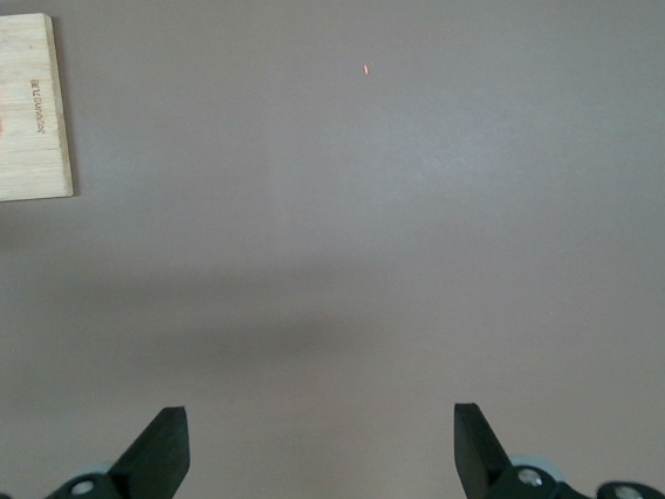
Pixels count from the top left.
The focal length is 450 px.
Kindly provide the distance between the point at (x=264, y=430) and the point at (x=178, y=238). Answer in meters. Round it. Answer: 0.30 meters
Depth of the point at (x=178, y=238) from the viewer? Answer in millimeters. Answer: 645 millimeters
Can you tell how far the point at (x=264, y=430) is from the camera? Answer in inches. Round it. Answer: 26 inches
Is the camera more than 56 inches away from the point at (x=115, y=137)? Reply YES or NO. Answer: NO
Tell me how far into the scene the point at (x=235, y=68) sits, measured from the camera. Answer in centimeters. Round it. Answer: 61 centimeters
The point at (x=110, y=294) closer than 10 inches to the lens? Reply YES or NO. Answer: NO
